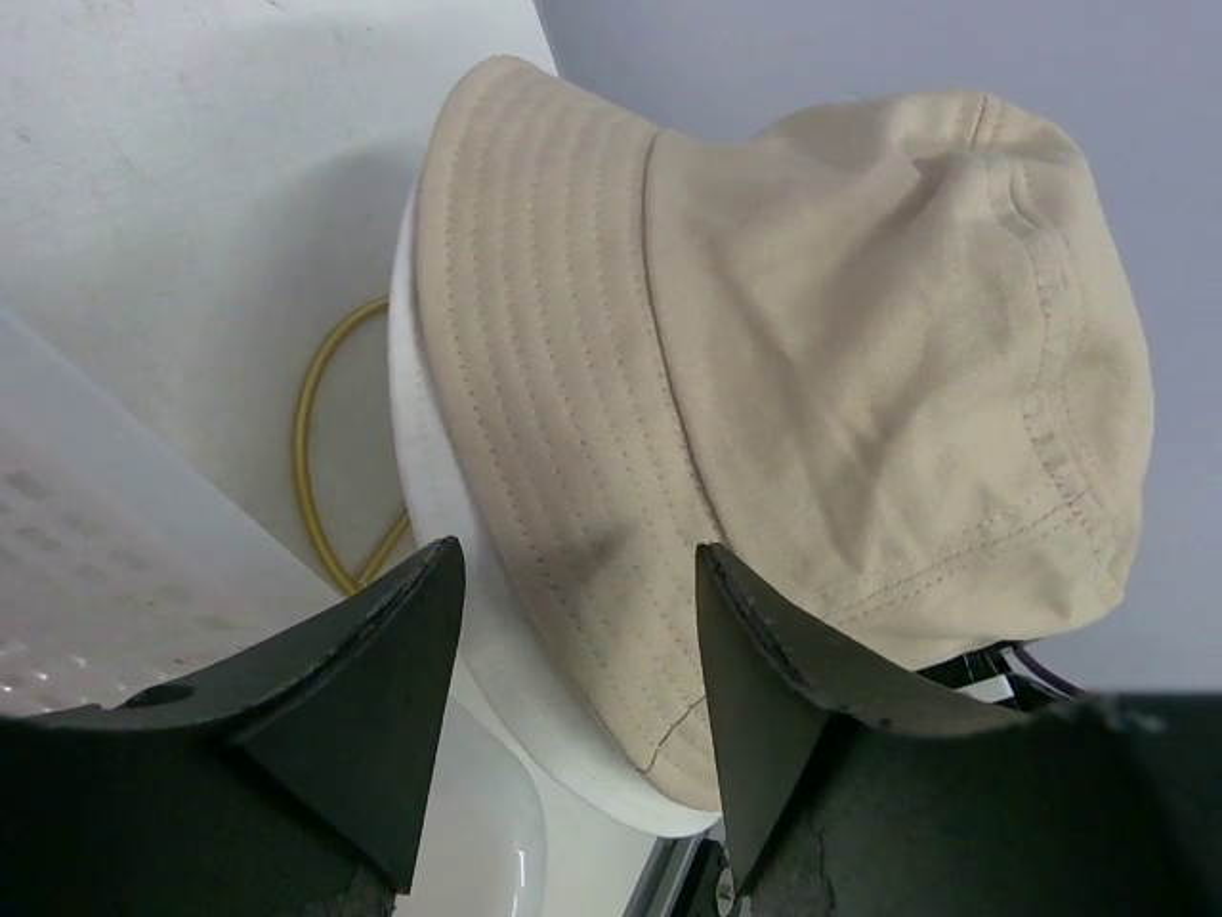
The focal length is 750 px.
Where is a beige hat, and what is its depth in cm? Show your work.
Location: (837, 344)
Edge pixels: (477, 493), (1095, 199)
Apparent span = √((1095 − 477)² + (493 − 199)²) = 684 px
Actual span ≈ 14.7 cm
Distance = focal length × actual span ÷ apparent span = 750 × 14.7 ÷ 684 = 16.1 cm
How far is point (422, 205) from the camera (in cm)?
16.7
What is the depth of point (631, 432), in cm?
16.0
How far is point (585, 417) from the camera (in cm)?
16.0
